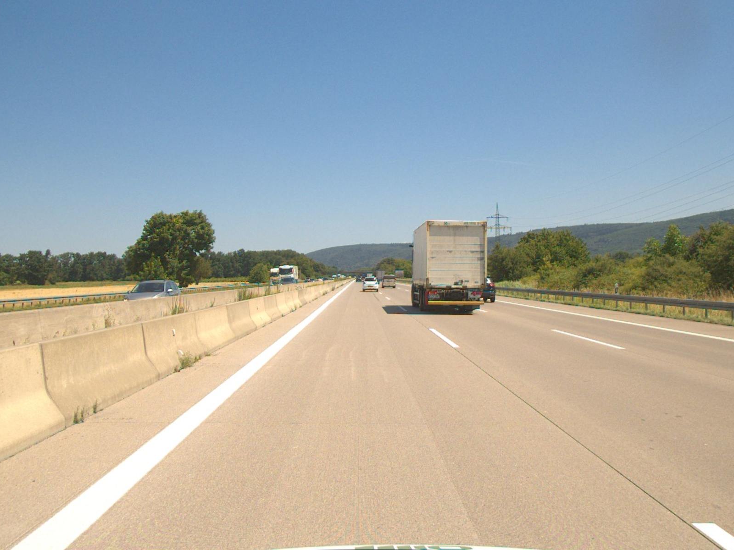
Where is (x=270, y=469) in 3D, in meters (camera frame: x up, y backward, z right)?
(-1.48, -5.94, -0.77)

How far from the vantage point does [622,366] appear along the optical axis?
507 inches

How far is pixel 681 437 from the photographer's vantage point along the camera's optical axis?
716 cm

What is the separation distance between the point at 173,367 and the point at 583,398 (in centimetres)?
625

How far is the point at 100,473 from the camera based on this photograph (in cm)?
582

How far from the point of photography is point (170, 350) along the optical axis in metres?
12.2

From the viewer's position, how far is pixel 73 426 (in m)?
7.60

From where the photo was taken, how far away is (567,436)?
726 cm

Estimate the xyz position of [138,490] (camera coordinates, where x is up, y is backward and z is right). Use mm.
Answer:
(-1480, -5362, -1646)

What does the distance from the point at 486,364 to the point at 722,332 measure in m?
11.3

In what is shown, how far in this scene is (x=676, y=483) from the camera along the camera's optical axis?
567 centimetres

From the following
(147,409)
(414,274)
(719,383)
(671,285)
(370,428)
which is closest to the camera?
(370,428)

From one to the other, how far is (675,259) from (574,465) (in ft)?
173

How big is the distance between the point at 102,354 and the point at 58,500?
415 centimetres

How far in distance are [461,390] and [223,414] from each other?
339 centimetres

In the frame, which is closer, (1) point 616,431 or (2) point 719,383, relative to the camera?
(1) point 616,431

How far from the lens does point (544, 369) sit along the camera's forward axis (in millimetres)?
12474

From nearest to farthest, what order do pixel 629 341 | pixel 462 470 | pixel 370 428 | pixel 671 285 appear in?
pixel 462 470 → pixel 370 428 → pixel 629 341 → pixel 671 285

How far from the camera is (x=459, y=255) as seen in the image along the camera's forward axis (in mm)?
30162

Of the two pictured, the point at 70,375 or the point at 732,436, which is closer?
the point at 732,436

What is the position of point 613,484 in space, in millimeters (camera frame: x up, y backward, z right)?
(-1520, -5622, 1877)

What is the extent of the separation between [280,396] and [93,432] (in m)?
2.74

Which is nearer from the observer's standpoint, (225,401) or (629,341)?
(225,401)
